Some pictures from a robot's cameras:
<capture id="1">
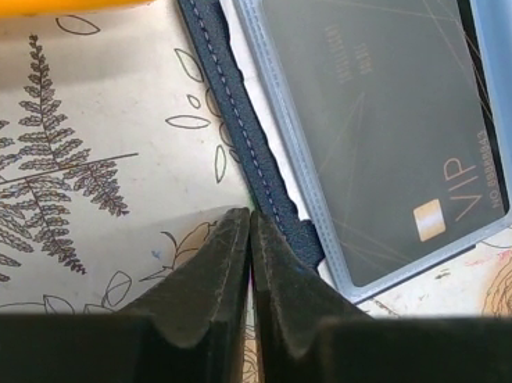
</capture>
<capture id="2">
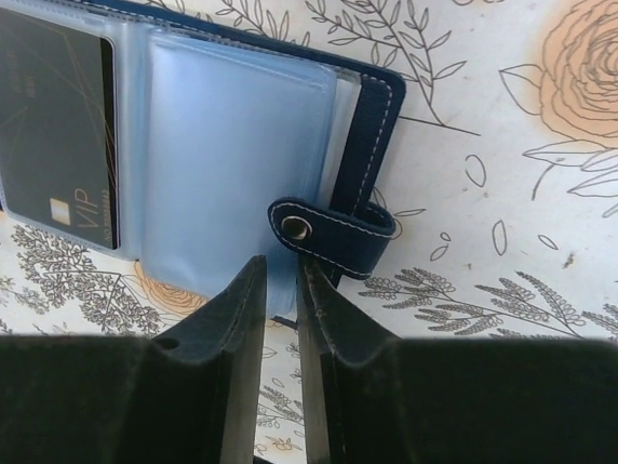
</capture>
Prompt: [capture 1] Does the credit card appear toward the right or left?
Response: right

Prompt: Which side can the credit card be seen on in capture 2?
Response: left

